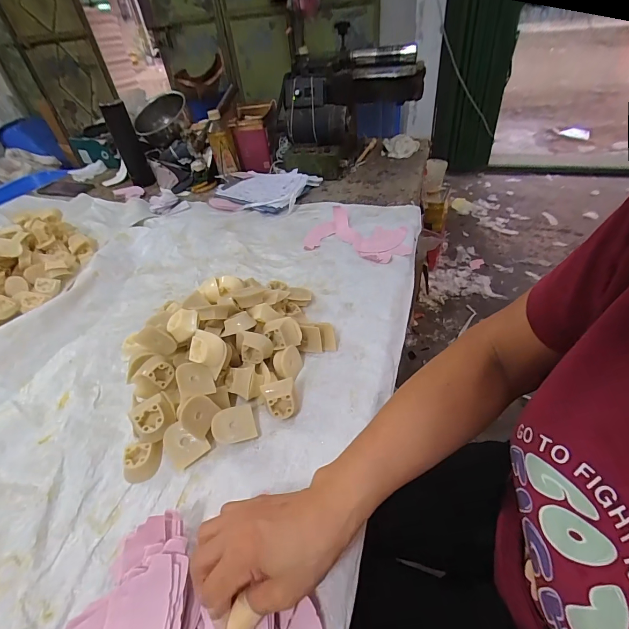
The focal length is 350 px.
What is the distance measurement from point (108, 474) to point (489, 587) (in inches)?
17.43

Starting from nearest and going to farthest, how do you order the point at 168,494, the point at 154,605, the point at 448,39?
the point at 154,605, the point at 168,494, the point at 448,39

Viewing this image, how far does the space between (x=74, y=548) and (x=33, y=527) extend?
5.2 centimetres

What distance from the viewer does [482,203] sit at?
2.212 meters

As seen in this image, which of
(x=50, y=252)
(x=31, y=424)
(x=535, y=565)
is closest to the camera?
(x=535, y=565)

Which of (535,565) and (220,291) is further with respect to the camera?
(220,291)

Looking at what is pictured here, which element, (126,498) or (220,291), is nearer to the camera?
(126,498)

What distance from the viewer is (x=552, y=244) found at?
1.786m

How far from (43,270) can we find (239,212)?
41.0cm

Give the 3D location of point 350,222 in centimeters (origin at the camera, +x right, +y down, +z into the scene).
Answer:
(7.7, -19.6, 74.2)

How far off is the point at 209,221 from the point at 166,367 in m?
0.428

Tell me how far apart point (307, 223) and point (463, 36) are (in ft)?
7.534

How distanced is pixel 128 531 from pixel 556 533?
0.381m

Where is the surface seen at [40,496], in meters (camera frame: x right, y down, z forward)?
(-0.298, 0.198, 0.377)

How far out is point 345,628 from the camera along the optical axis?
0.290m

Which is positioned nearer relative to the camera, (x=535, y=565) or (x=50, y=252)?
(x=535, y=565)

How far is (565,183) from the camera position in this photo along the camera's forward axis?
2.187m

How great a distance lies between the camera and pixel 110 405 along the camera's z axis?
18.31 inches

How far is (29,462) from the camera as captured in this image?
0.407 metres

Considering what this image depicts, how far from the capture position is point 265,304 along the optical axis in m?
0.482

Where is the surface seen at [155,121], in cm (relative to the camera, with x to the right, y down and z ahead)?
(-50.1, -60.7, 108.9)

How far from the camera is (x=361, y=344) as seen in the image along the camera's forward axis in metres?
0.507

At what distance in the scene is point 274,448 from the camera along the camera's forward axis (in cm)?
40.6
